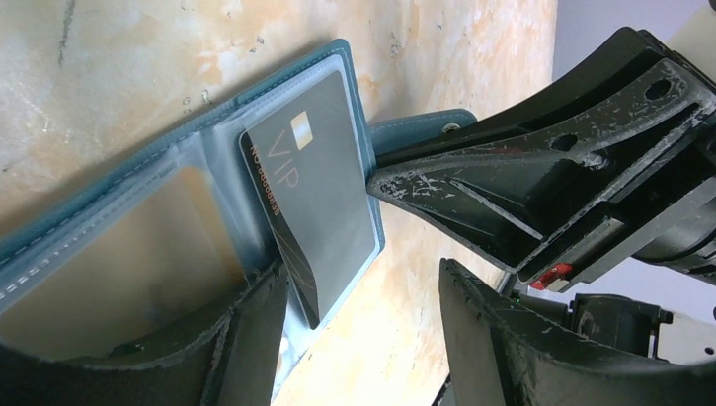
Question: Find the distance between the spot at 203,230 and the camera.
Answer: 12.4 centimetres

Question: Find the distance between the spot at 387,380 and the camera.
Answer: 25.2 centimetres

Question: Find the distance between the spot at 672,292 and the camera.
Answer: 68.3 centimetres

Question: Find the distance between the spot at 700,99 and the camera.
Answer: 13.6 centimetres

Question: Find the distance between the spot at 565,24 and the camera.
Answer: 60.1 centimetres

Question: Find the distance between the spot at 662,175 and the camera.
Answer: 15.9 centimetres

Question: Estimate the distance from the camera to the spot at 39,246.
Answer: 8.9 centimetres

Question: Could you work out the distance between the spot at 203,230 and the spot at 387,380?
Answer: 17.3 centimetres

